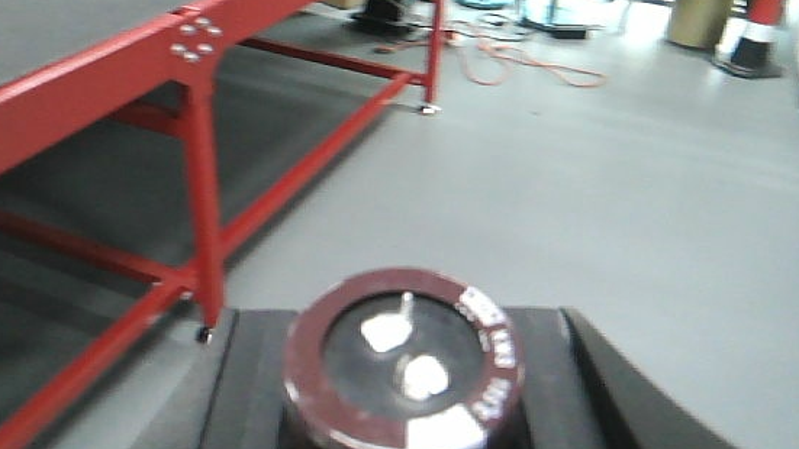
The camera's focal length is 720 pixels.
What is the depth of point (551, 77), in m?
2.965
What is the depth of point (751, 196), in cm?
223.1
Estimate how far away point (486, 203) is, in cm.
212.7
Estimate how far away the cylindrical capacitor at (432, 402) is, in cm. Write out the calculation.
Actual span ≈ 2.7 cm
Edges: (287, 402), (516, 402)
Span in the image = 516 - 287 = 229 px
Distance = focal length × actual span / span in the image = 720 × 2.7 / 229 = 8.5 cm
